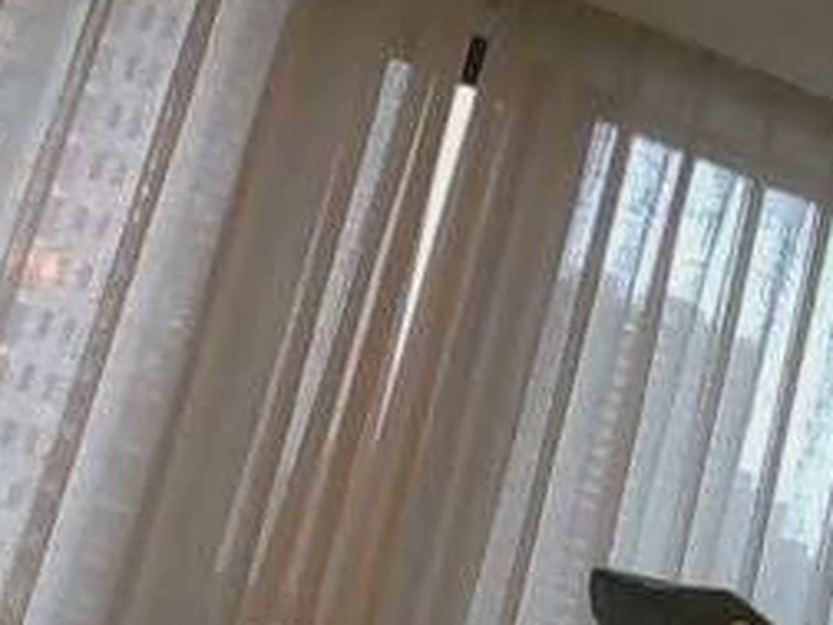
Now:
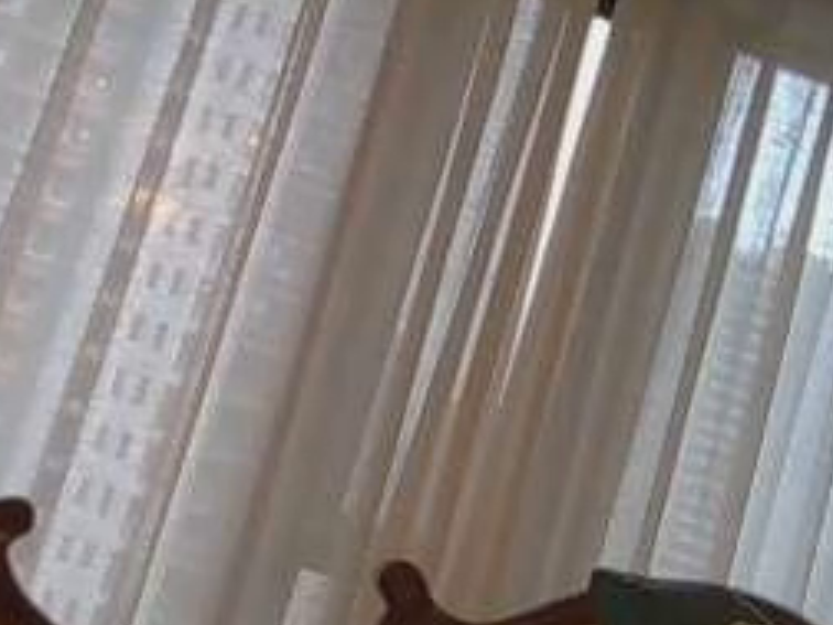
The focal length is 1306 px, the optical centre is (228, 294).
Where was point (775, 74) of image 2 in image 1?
[631, 141]
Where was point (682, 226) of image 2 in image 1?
[546, 287]
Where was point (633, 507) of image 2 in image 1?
[500, 563]
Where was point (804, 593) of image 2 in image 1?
out of view
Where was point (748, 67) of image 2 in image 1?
[606, 134]
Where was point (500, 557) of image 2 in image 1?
[371, 616]
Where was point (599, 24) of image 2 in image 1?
[465, 90]
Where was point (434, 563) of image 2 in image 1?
out of view
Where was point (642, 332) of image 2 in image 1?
[507, 392]
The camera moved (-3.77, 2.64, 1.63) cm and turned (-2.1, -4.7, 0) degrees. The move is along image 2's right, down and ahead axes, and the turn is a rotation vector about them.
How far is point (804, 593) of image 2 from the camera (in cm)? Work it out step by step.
Match in image 1: out of view, so can't triangulate
Estimated depth ≈ 243.0 cm
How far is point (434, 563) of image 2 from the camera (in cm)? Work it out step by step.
Match in image 1: out of view, so can't triangulate
Estimated depth ≈ 242.1 cm
